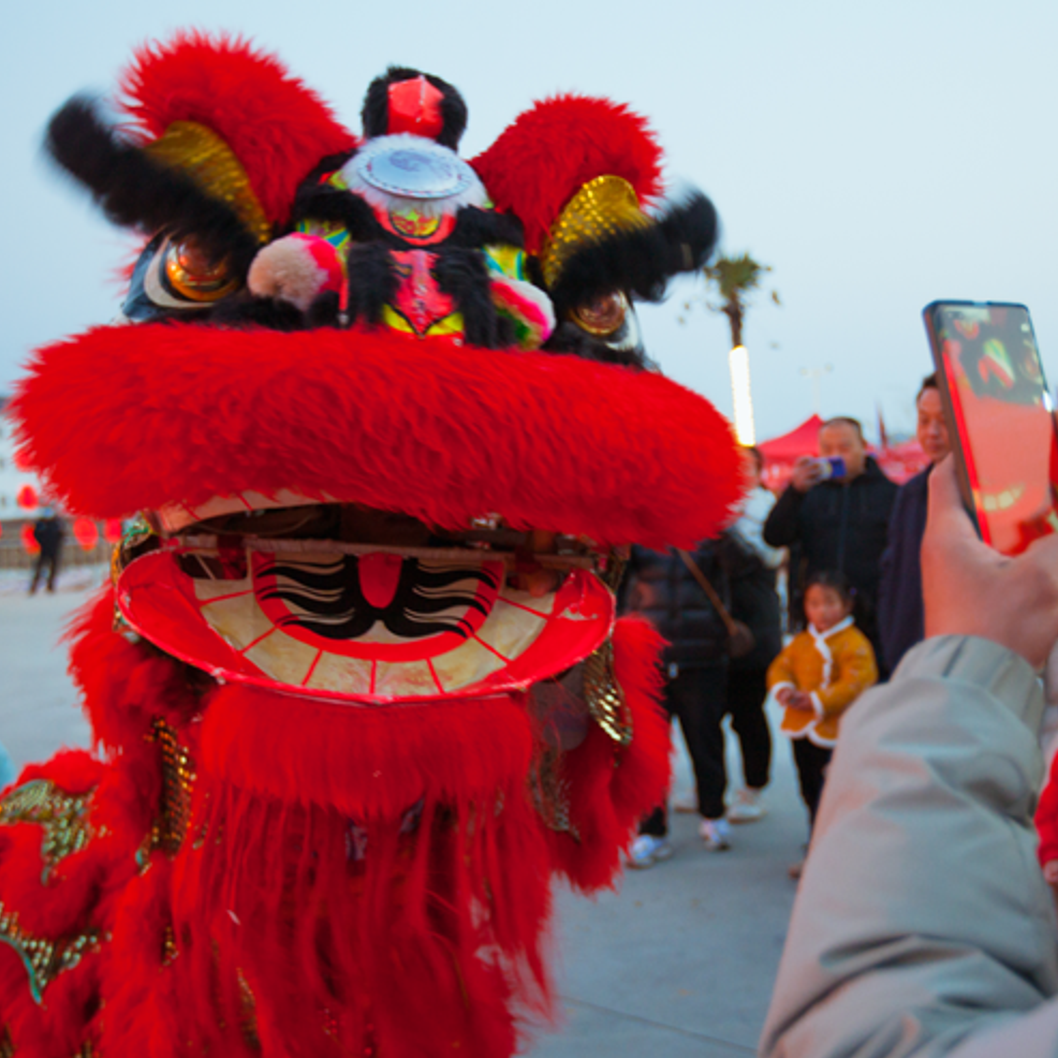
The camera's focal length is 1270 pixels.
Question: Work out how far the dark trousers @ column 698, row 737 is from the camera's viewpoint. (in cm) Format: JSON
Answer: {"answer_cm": 446.1}

